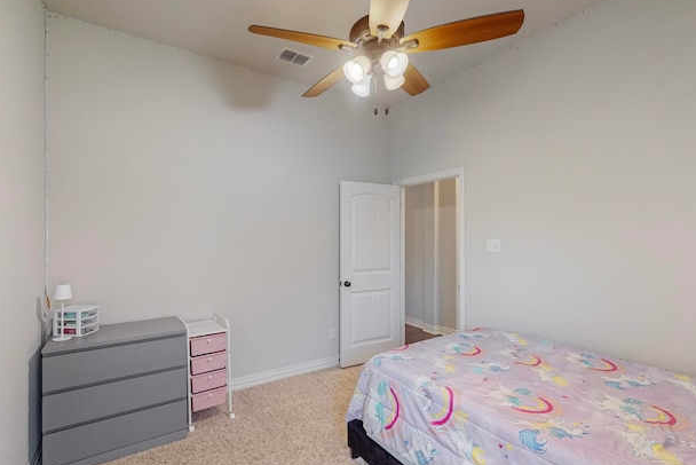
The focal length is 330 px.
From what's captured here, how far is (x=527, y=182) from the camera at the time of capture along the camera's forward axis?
265 centimetres

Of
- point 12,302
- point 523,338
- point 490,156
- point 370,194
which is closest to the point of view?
point 12,302

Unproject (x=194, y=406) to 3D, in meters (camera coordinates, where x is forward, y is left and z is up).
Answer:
(2.43, 1.12, -1.27)

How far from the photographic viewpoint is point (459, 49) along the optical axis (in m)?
2.79

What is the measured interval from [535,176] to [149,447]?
11.0 ft

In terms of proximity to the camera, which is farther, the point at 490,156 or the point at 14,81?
the point at 490,156

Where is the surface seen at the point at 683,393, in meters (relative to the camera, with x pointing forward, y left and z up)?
(1.54, -1.60, -0.77)

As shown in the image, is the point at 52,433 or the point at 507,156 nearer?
the point at 52,433

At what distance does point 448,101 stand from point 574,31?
1137 mm

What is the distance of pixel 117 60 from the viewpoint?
2.58 m

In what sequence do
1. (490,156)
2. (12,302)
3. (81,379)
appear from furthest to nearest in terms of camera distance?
(490,156), (81,379), (12,302)

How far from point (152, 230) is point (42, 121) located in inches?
37.9

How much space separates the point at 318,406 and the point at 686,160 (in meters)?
2.96

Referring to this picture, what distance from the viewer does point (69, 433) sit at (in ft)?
6.46

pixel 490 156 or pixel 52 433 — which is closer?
pixel 52 433

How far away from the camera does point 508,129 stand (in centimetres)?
277

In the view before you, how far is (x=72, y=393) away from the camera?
198 cm

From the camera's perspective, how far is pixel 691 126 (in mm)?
1860

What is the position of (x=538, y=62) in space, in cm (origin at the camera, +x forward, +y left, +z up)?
(256, -148, 132)

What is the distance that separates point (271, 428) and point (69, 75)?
2918 millimetres

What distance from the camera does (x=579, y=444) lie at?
114 cm

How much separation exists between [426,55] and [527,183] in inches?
54.7

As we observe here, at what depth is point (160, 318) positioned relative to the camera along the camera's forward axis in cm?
263
